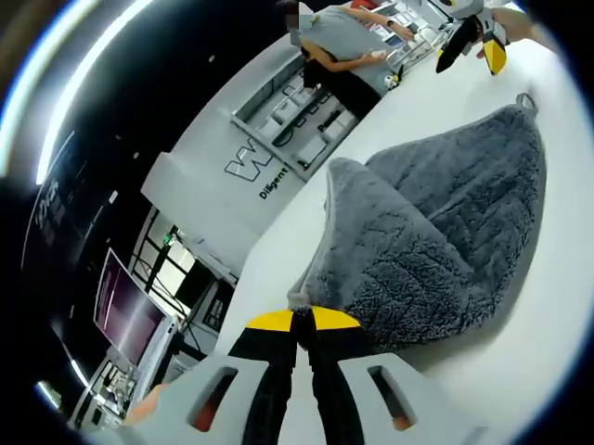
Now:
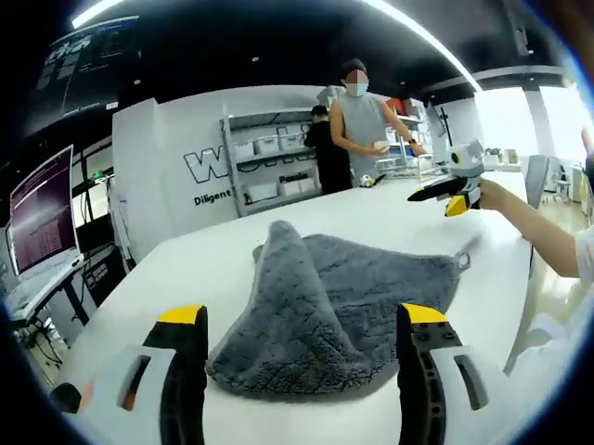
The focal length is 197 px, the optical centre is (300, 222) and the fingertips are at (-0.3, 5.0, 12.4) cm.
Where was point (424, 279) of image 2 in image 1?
[502, 144]
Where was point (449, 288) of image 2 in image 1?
[535, 142]
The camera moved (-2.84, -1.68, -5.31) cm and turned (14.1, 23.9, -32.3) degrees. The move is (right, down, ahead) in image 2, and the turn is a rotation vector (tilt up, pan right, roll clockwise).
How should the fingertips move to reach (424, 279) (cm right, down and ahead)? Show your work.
Match in image 1: (502, 144)
Lens distortion: too large to triangulate
Estimated depth ≈ 19.5 cm
Right of the camera ≈ 14.8 cm
Down from the camera ≈ 6.8 cm
Offset = (right, down, depth) − fingertips = (14.8, 6.8, 19.5) − (-0.3, 5.0, 12.4) = (15.1, 1.8, 7.1) cm
Is that point where the fingertips would close? no
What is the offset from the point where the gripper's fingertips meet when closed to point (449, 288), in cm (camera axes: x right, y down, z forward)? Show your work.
Match in image 1: (535, 142)
Lens distortion: too large to triangulate
Estimated depth ≈ 16.3 cm
Right of the camera ≈ 16.5 cm
Down from the camera ≈ 7.4 cm
Offset = (right, down, depth) − fingertips = (16.5, 7.4, 16.3) − (-0.3, 5.0, 12.4) = (16.8, 2.4, 3.9) cm
Is that point where the fingertips would close? no
